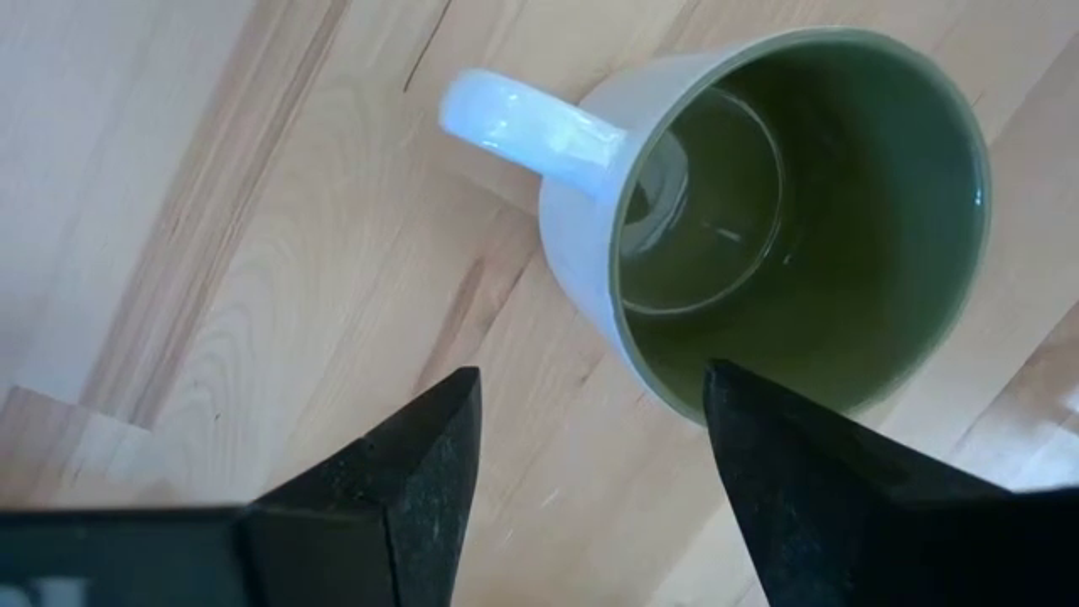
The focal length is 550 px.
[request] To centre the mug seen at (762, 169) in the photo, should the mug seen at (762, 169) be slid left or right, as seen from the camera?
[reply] left
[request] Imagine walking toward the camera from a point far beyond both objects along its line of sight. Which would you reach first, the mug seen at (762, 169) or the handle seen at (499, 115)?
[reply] the mug
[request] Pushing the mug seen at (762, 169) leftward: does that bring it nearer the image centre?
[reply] yes
